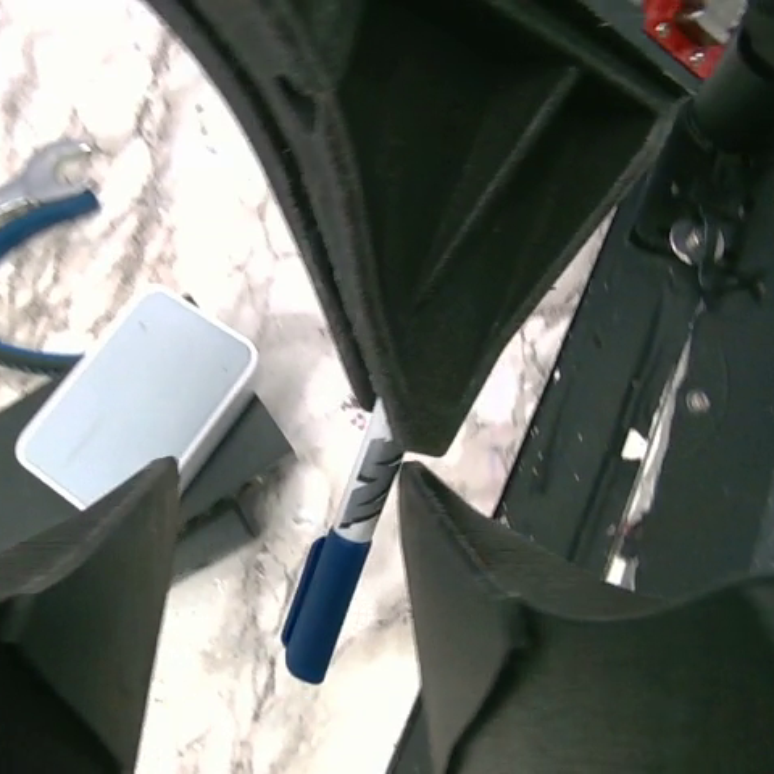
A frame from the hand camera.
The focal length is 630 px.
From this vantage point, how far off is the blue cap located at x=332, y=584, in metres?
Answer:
0.154m.
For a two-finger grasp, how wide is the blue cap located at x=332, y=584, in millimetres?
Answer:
14mm.
